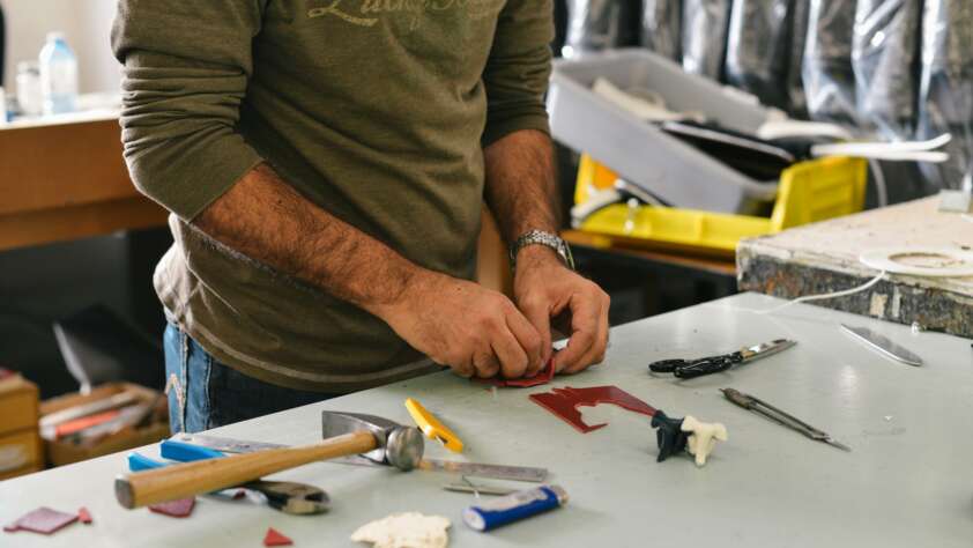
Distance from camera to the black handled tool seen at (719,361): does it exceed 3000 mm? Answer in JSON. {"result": false}
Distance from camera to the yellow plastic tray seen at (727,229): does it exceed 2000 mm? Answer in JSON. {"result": true}
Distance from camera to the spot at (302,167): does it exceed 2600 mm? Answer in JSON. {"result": false}
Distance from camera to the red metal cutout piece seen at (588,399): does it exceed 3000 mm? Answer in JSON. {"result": false}
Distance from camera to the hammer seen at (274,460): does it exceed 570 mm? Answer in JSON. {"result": true}
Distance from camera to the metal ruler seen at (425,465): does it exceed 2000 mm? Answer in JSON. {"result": false}
